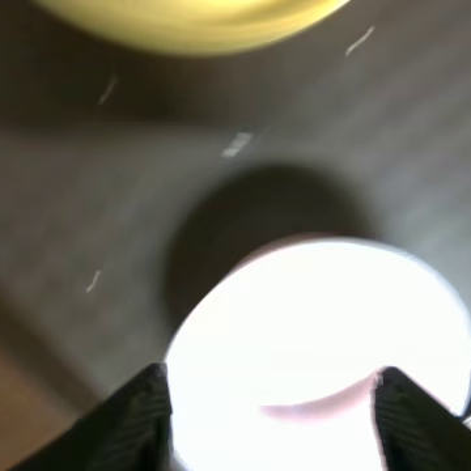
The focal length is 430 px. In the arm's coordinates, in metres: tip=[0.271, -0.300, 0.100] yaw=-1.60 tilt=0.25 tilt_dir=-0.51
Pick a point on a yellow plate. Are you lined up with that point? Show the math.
Yellow plate: at (173, 26)
Spot straight below the gripper: (246, 257)
Gap right in the picture ≈ -0.027 m
Gap up in the picture ≈ 0.093 m
Picture right, in the arm's axes = (cos(yaw), sin(yaw)) = (cos(-1.60), sin(-1.60)) = (-0.029, -1.000)
Picture up, in the arm's axes = (-sin(yaw), cos(yaw)) = (1.000, -0.029)
Move = gap right · picture right + gap up · picture up = -0.027 · (-0.029, -1.000) + 0.093 · (1.000, -0.029) = (0.094, 0.024) m
Goal = tip + move = (0.271, -0.300) + (0.094, 0.024) = (0.365, -0.276) m
Distance to move = √(0.094² + 0.024²) = 0.097 m
Lined up (within 0.02 m)? 0.097 ≥ 0.02, so no
